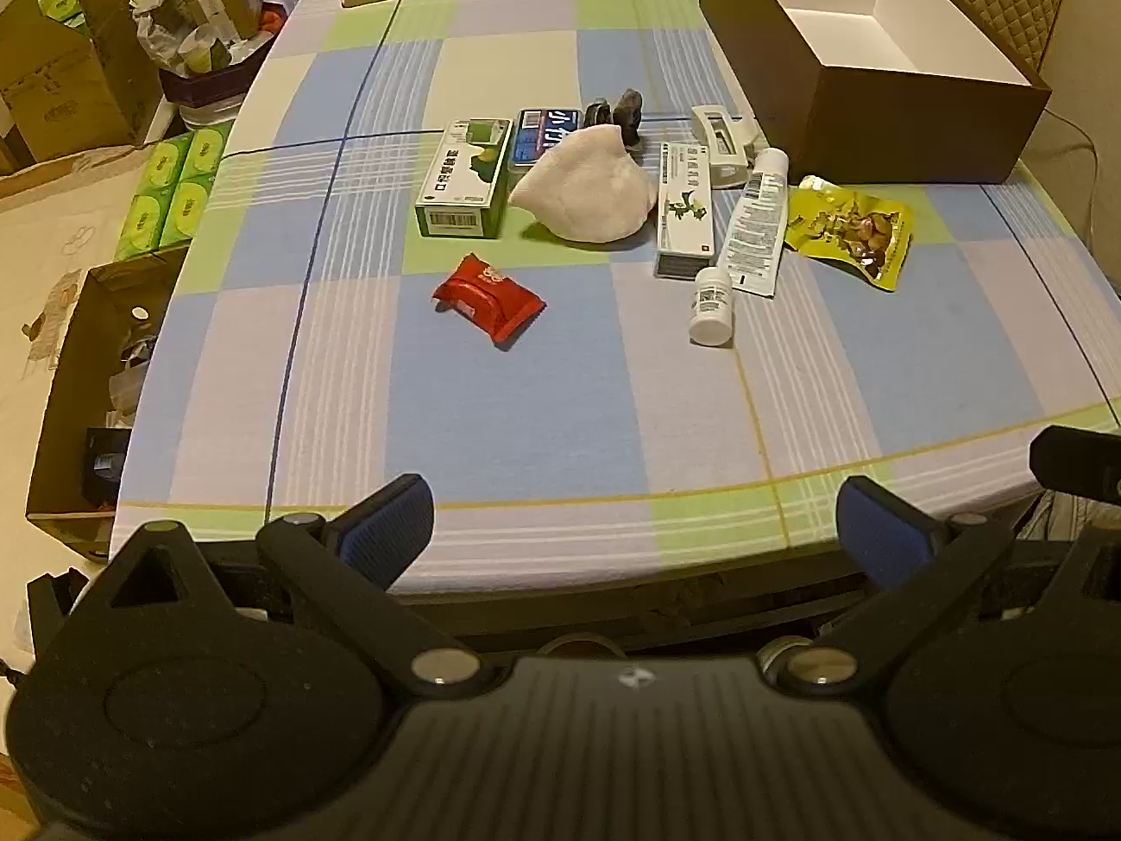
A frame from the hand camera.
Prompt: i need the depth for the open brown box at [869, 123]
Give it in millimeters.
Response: 477 mm

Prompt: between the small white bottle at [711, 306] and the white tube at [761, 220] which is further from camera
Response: The white tube

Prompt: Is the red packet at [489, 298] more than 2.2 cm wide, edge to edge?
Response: Yes

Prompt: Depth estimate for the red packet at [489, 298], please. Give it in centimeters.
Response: 39.9 cm

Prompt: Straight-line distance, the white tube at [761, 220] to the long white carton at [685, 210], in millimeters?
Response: 63 mm

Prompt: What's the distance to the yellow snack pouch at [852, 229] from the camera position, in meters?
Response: 0.472 m

